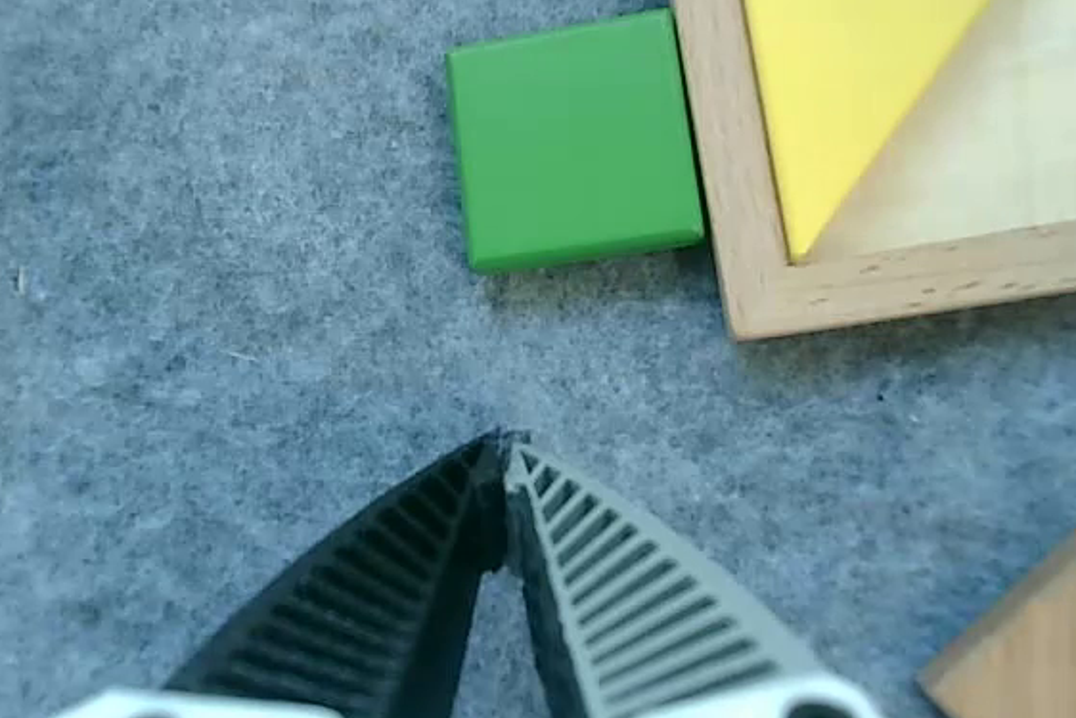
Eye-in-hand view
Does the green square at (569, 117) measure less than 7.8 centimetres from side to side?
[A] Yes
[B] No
[A]
